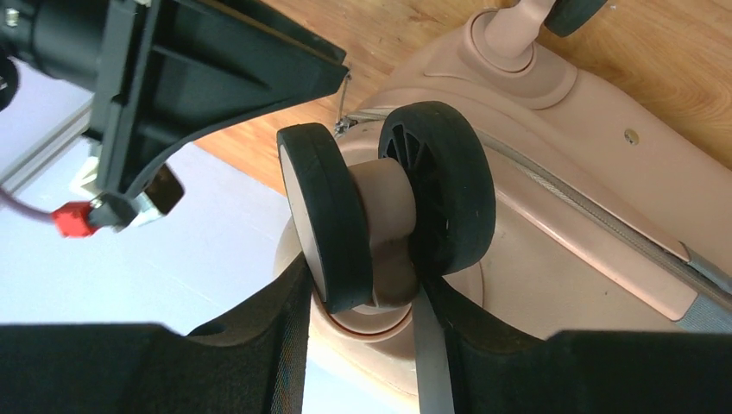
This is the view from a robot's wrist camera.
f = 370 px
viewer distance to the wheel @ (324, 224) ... 9.8 cm
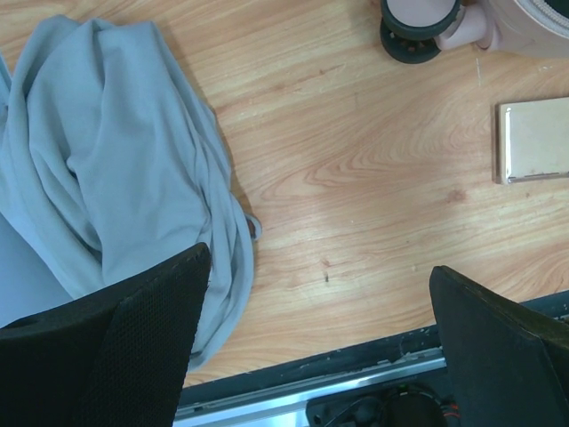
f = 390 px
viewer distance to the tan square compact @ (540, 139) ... 29.7 cm
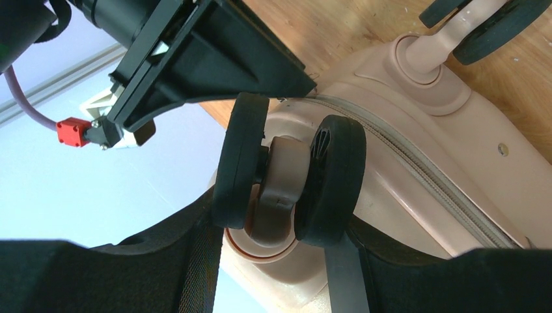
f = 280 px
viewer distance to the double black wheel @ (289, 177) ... 10.8 cm
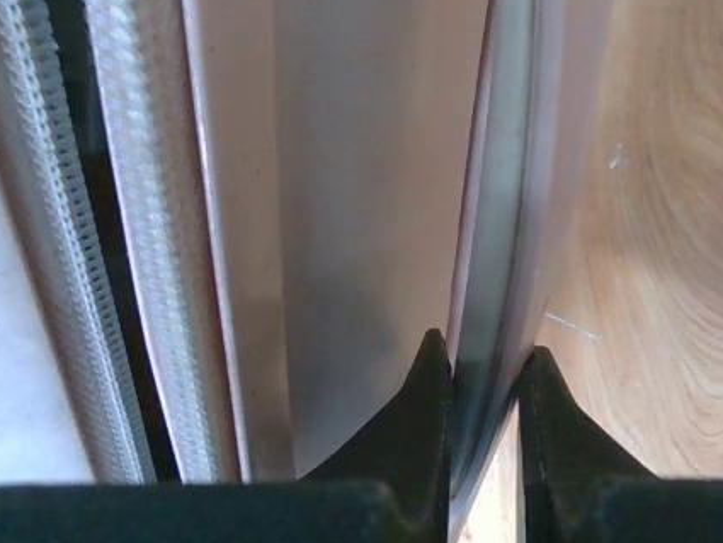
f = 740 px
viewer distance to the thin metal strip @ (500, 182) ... 10.8 cm
